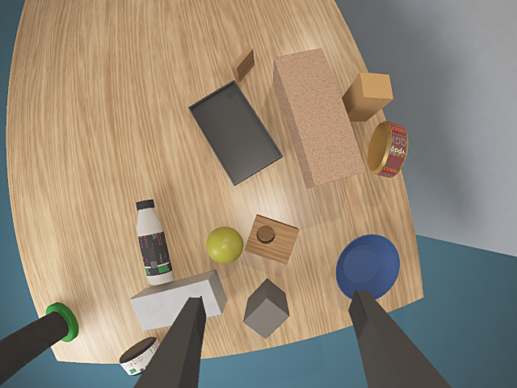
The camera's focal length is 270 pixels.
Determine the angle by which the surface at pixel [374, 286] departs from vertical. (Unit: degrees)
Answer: 34°
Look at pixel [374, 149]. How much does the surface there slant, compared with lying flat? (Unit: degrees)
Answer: 90°
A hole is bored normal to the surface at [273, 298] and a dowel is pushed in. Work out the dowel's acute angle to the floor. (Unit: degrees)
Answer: 1°
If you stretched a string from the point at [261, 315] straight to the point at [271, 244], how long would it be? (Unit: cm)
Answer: 10.7 centimetres
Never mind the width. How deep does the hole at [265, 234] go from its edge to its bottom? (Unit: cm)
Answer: 2.9 centimetres
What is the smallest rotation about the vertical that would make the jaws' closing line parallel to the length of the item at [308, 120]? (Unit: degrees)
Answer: 75°
